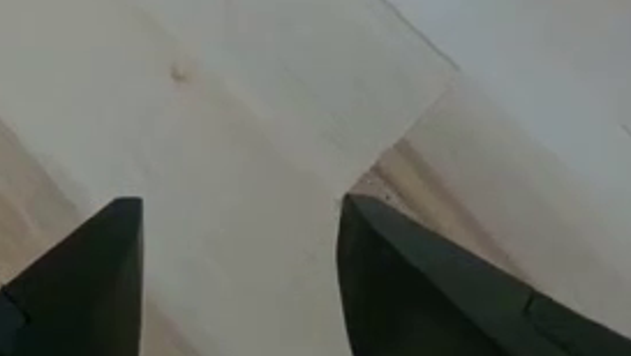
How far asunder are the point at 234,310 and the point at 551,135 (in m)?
0.088

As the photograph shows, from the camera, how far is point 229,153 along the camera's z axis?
0.193 metres

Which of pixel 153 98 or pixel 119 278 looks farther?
pixel 153 98

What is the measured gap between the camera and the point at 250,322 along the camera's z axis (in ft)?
0.645

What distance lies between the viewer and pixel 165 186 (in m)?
0.195

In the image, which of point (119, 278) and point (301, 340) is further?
point (301, 340)

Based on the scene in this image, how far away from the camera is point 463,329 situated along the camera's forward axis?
2.87 inches

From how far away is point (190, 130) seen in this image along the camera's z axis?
0.633 feet

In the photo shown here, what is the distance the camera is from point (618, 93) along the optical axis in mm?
185

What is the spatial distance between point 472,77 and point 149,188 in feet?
0.280

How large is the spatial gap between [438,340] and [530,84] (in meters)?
0.120

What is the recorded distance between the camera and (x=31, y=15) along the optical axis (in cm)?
19.3

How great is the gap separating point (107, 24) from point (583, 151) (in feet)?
0.396

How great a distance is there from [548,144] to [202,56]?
0.281 feet

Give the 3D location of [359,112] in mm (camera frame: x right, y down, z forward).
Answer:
(10, -17, 189)

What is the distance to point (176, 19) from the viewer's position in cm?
19.0

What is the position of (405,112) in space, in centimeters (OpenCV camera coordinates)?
(2.1, -1.6, 18.9)

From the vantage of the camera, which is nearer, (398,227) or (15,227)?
(398,227)

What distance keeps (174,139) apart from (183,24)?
3.0 cm

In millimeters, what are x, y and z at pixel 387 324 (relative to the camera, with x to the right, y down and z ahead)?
(7, 16, 91)

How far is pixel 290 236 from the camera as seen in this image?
194mm
